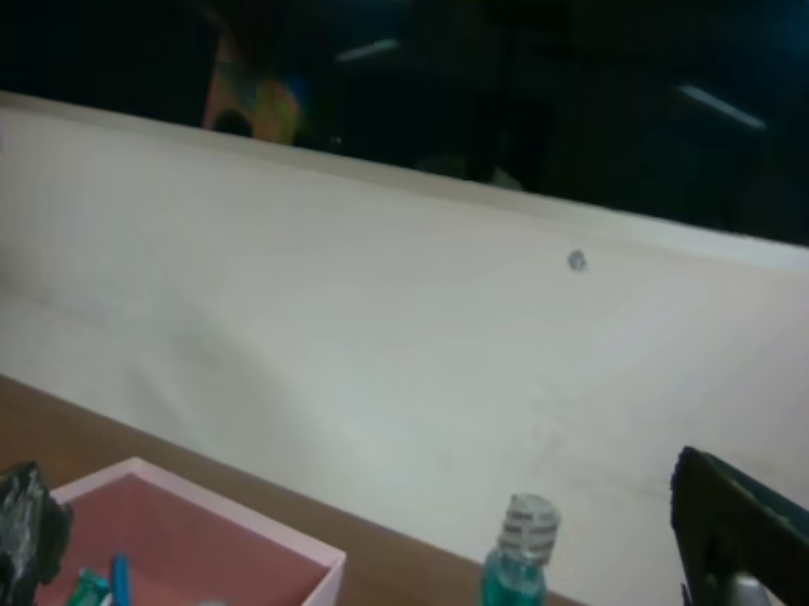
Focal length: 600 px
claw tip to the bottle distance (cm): 31.5
